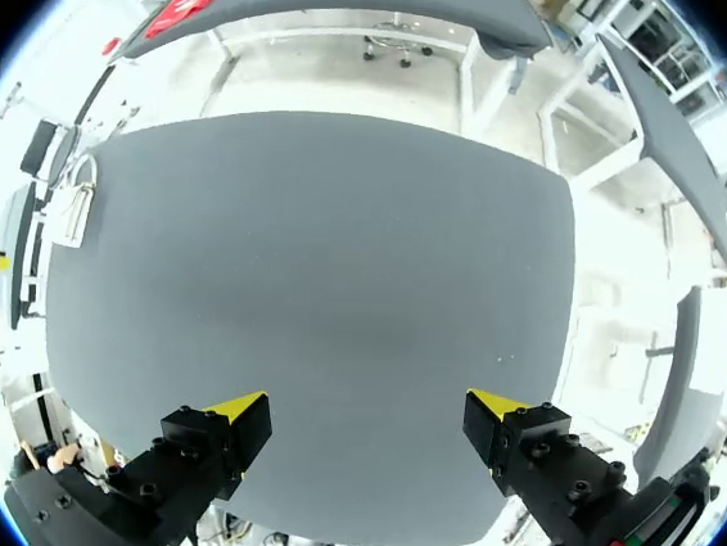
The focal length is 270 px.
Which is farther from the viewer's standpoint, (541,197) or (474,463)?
(541,197)

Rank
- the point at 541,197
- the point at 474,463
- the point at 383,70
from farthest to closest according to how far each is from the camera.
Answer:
the point at 383,70 → the point at 541,197 → the point at 474,463

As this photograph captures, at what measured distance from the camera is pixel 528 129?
1192mm

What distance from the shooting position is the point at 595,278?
1.057m

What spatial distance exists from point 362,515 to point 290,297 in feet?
1.167

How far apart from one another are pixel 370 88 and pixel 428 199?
126.7 cm

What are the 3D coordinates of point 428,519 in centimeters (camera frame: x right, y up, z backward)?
(10.5, -39.2, -29.1)

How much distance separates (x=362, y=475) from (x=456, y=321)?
0.835ft

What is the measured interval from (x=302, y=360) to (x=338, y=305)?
0.085m

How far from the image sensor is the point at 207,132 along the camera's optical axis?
36.6 centimetres

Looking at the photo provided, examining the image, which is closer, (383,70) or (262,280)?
(262,280)

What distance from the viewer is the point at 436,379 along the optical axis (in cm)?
32.0

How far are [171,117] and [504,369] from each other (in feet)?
6.947

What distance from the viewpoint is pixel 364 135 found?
14.10 inches

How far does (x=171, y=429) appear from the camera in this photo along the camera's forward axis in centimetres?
6.1

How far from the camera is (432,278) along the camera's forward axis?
33.5 centimetres

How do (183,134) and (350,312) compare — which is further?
(183,134)

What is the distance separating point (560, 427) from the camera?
6.4 centimetres

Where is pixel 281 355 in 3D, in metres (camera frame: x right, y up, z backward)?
(-0.105, -0.104, -0.326)

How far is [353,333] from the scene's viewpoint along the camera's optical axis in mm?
328

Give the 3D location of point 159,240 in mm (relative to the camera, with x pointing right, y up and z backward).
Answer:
(-327, 59, -347)

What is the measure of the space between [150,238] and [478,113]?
4.054 ft

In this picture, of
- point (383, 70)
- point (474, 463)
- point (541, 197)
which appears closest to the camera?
point (474, 463)
